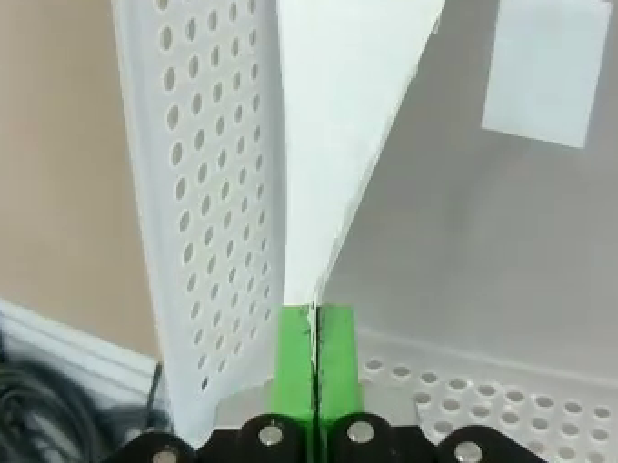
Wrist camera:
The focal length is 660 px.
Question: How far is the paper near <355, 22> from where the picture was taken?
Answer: Approximately 0.216 m

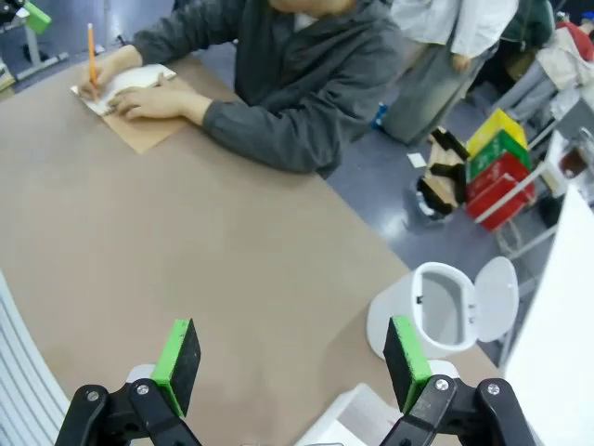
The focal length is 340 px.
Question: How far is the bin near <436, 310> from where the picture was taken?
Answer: Approximately 0.526 m

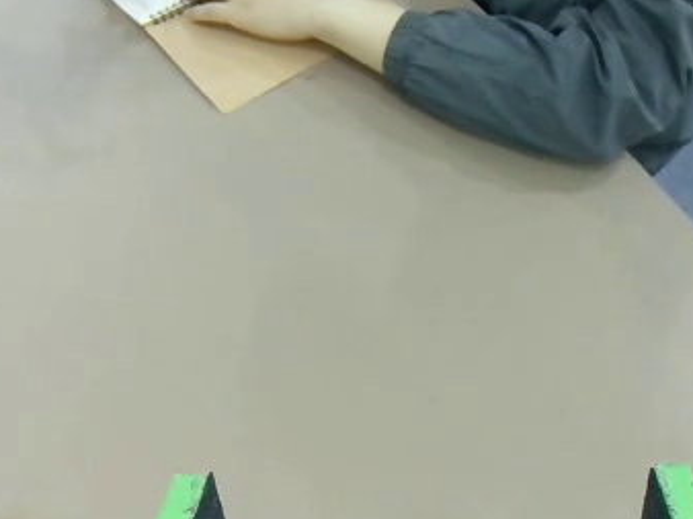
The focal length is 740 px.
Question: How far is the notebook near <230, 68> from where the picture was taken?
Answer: Approximately 0.644 m

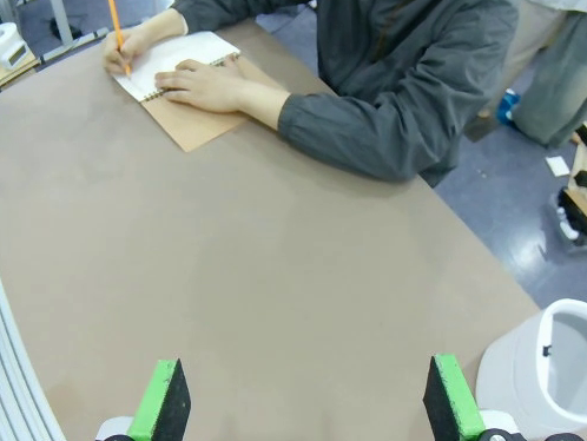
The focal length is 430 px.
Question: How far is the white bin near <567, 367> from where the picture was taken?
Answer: Approximately 0.425 m

